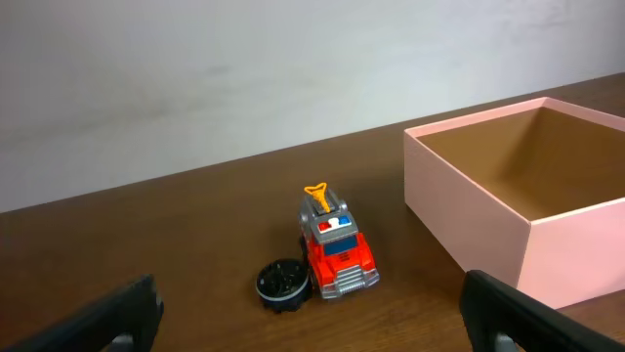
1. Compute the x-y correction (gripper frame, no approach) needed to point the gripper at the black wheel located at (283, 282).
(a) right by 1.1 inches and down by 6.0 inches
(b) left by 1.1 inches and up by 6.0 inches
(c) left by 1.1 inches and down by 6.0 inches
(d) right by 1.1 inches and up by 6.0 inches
c
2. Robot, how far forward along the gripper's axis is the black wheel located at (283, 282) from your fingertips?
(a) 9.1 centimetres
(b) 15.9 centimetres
b
